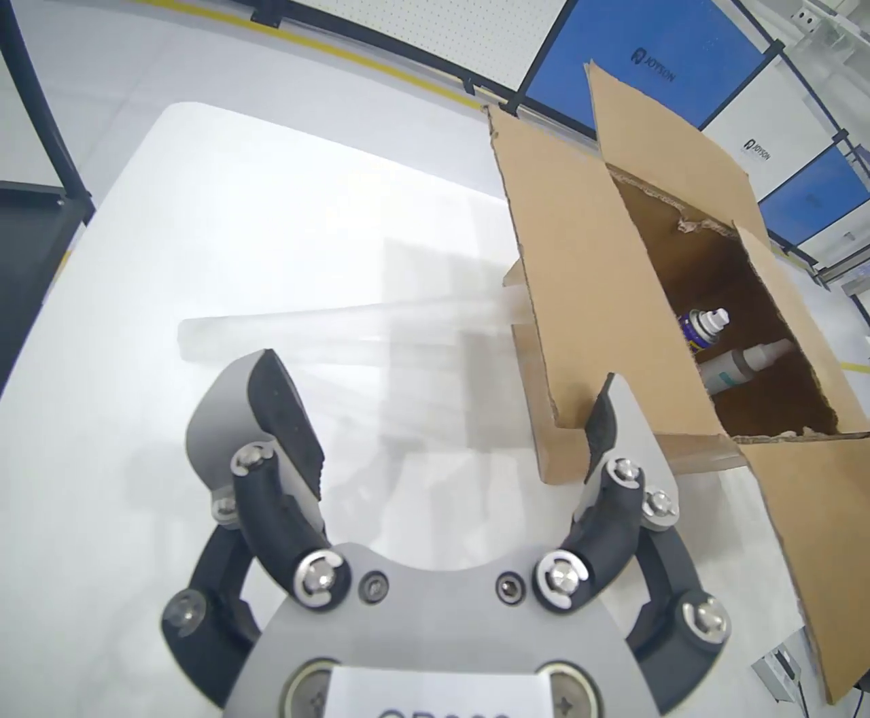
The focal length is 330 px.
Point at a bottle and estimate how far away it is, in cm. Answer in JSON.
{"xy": [732, 367], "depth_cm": 34.8}
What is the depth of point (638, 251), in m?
0.21
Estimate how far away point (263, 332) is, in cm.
25.8
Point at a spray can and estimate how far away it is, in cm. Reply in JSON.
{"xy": [702, 328], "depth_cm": 32.9}
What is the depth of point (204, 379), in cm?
22.5
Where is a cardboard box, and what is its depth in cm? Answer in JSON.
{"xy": [690, 232], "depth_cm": 33.1}
